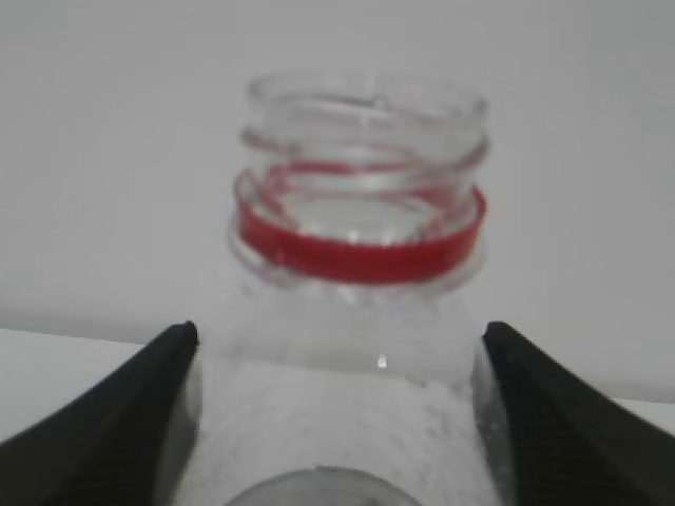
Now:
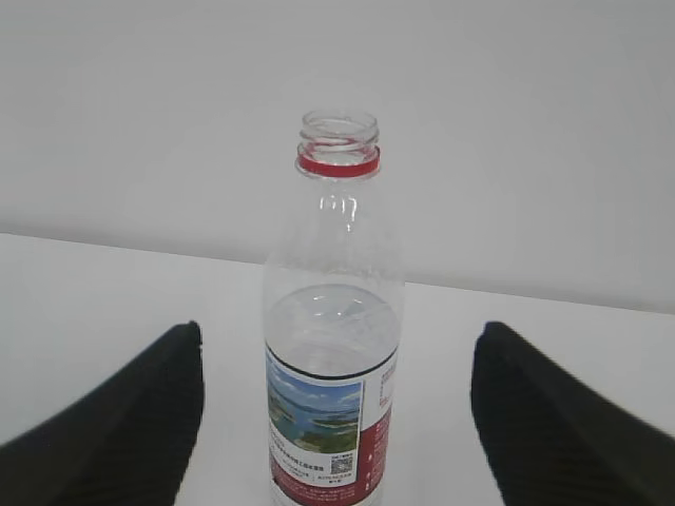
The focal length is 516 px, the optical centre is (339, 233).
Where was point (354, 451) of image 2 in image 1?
out of view
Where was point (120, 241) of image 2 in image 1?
[11, 319]
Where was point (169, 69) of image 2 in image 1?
[71, 78]
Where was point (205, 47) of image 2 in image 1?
[122, 48]
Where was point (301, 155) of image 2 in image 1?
[245, 206]
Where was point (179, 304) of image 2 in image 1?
hidden
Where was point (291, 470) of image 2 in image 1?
out of view
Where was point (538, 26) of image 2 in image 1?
[596, 18]
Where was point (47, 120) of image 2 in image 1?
out of view
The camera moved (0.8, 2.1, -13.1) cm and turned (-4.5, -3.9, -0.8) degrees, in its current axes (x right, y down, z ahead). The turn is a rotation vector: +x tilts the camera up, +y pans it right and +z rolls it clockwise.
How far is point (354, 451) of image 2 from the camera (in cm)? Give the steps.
Same point in image 1: out of view, so can't triangulate
Estimated depth ≈ 23.7 cm
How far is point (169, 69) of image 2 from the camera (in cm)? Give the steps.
Same point in image 1: (71, 78)
Lens distortion: small
With the camera's turn undone = (71, 78) rotated by (4.5, 3.9, 0.8) degrees = (110, 35)
Parallax in x = 110 - 169 = -59 px
Pixels from centre = 110 - 339 = -229 px
Depth = (focal length × move right - pixels from centre × move ahead) / parallax = (516 × 0.8 - (-229) × (-13.1)) / (-59) = (412.8 - 2999.9) / (-59) = -2587.1 / (-59) = 43.8 cm
